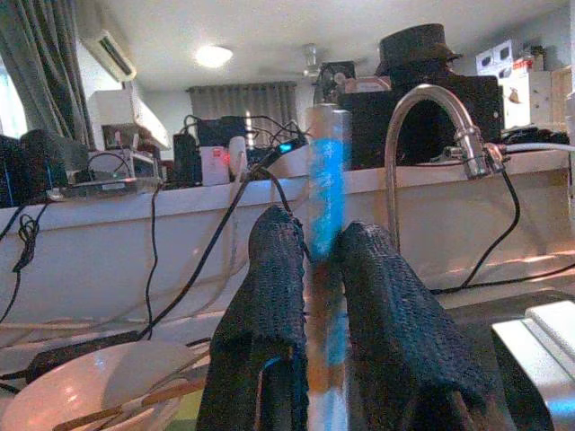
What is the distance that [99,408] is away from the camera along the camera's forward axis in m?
0.366

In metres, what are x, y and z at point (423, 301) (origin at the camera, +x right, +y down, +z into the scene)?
(0.025, 0.014, 0.067)

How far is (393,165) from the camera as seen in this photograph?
548 mm

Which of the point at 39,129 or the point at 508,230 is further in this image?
the point at 508,230

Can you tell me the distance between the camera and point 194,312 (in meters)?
0.557

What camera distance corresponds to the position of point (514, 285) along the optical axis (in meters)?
0.647

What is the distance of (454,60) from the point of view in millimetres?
713

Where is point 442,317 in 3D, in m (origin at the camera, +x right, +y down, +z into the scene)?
(0.027, 0.017, 0.064)

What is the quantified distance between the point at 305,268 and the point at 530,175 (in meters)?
0.695

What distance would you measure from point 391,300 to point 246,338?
2.7 cm

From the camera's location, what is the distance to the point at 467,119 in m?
0.387

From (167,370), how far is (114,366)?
0.199 ft

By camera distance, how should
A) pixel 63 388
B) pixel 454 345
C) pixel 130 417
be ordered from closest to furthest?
pixel 454 345 → pixel 130 417 → pixel 63 388

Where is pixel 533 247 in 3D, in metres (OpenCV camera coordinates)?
(0.457, 0.044, 0.674)

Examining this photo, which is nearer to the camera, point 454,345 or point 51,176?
point 454,345

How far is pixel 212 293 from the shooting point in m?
0.558

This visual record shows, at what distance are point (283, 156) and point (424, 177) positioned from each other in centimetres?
23.6

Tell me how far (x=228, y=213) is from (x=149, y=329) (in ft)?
0.669

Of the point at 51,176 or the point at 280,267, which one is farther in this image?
the point at 51,176

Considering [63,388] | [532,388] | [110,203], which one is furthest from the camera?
[110,203]

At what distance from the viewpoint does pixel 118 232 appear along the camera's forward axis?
52.0 centimetres

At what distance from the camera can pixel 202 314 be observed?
0.560m

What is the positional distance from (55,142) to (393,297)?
0.637 metres
